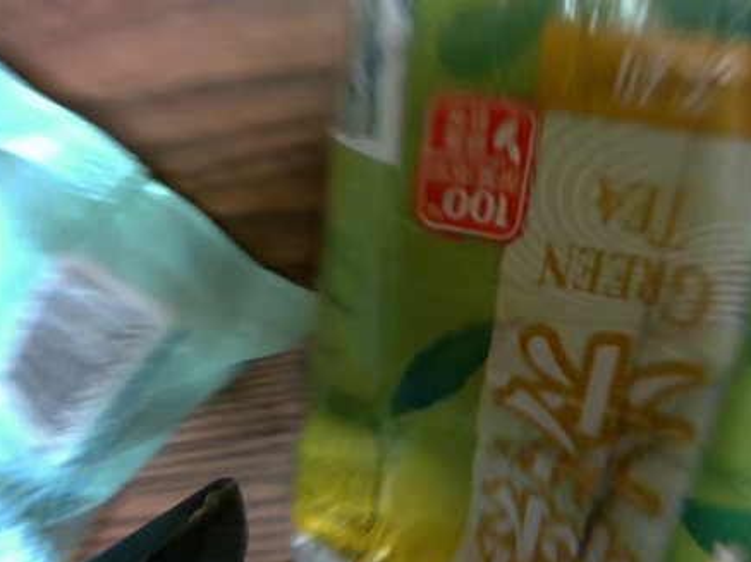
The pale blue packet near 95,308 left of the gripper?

Yes.

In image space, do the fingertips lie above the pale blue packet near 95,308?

No.

